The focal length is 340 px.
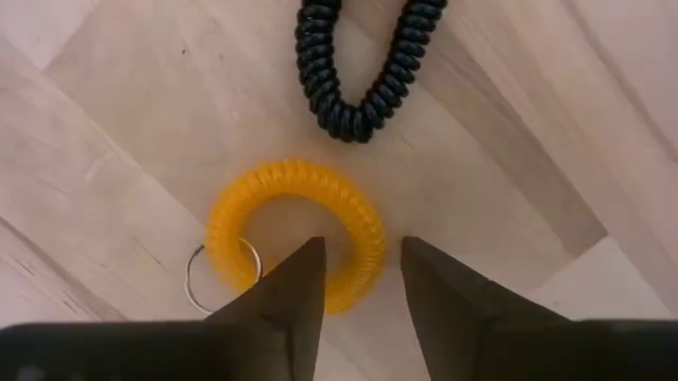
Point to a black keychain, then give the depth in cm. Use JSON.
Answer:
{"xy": [364, 64], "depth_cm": 10.7}

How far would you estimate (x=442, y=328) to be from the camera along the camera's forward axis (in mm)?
79

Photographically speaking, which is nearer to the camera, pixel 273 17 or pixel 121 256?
pixel 273 17

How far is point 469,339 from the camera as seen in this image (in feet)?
0.221

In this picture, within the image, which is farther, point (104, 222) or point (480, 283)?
point (104, 222)

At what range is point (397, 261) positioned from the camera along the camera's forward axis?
128 mm

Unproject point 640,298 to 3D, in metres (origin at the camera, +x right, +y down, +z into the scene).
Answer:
(0.120, 0.042, 0.134)

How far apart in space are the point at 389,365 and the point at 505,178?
88 mm

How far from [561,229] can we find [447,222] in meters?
0.043

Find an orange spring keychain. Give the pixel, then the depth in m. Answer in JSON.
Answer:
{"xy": [286, 229], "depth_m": 0.125}

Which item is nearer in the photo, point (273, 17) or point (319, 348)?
point (273, 17)

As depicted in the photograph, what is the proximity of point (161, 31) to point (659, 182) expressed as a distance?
0.177 metres

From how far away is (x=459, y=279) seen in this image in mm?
75

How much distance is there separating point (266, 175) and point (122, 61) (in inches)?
2.28

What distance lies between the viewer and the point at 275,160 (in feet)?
0.385

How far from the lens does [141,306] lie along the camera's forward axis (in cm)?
13.2

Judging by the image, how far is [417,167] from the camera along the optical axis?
0.390 ft

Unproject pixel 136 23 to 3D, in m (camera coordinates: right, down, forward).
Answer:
(-0.062, -0.053, 0.105)

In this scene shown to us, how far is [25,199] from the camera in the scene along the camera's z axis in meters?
0.120
